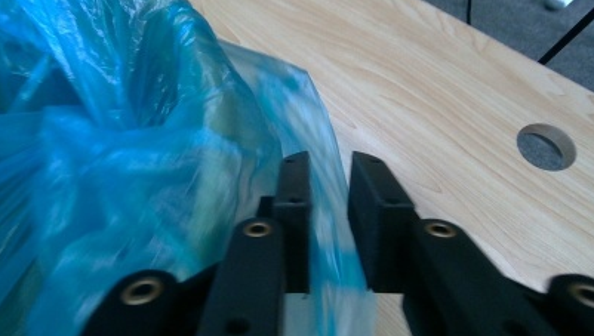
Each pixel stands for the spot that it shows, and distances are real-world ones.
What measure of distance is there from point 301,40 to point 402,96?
5.27 inches

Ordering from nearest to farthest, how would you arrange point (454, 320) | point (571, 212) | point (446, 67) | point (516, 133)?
1. point (454, 320)
2. point (571, 212)
3. point (516, 133)
4. point (446, 67)

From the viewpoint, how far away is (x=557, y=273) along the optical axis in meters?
0.250

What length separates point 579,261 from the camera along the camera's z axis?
25.2cm

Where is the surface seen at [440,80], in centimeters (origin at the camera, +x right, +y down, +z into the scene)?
(15.0, -9.1, 33.4)

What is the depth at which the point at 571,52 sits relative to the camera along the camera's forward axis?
1.067 meters

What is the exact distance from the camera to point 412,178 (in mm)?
292

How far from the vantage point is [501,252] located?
25.9 centimetres

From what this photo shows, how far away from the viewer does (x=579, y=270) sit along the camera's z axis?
250 millimetres

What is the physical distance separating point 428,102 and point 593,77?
1094 mm

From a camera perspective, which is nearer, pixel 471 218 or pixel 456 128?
pixel 471 218

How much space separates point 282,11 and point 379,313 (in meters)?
0.349

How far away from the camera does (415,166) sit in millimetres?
296

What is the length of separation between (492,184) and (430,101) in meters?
0.099

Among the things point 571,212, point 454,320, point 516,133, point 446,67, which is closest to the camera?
point 454,320

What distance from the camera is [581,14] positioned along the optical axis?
3.725 feet

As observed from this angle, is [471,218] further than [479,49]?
No

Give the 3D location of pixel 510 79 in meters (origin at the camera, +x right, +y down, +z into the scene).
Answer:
(0.220, -0.092, 0.328)

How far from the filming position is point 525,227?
0.873 ft

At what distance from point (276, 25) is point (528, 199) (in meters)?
0.318

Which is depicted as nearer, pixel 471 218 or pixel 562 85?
pixel 471 218

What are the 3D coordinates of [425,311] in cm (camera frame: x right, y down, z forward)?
(2.5, 2.8, 6.3)

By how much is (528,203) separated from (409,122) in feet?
0.403
